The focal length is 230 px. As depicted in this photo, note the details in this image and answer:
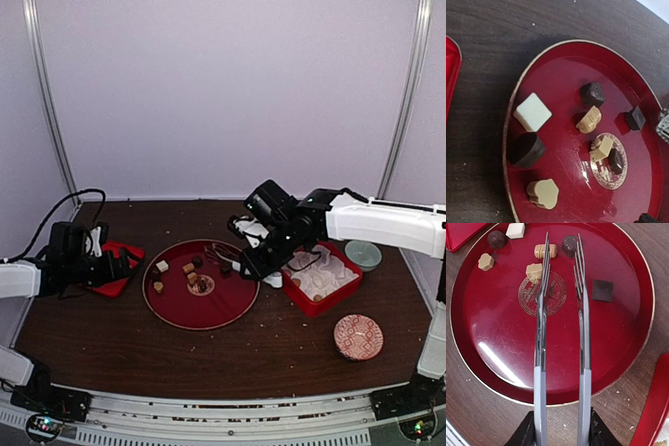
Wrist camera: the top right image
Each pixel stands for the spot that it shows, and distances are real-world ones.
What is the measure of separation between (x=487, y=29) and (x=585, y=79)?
0.135 metres

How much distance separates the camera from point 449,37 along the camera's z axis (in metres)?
0.176

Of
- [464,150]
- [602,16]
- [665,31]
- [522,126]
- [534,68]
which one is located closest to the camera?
[464,150]

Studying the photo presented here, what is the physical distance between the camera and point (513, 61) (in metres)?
0.229

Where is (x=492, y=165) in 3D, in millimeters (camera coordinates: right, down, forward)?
(-55, 46, 182)

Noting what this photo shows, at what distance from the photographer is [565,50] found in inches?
10.32

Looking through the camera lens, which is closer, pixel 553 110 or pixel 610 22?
pixel 553 110

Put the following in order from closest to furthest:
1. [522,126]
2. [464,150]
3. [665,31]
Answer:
[464,150], [522,126], [665,31]

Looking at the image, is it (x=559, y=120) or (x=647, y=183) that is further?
(x=647, y=183)

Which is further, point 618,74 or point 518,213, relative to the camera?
point 618,74

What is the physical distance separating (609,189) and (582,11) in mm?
273

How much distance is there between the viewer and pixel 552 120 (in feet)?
0.766

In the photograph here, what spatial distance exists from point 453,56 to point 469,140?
7.7 centimetres

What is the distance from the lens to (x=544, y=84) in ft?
0.786

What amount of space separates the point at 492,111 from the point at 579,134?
0.102 metres

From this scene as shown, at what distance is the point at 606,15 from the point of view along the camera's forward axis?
15.52 inches

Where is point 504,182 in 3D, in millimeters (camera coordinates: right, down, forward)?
(-38, 52, 157)

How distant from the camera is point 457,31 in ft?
0.650

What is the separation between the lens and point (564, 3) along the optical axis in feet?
1.061

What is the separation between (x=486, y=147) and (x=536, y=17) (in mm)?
180

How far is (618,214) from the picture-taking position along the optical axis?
25.3 cm

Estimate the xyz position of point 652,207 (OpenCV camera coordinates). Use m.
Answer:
(0.147, 0.145, 0.302)

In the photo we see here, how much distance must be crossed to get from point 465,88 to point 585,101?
0.141m
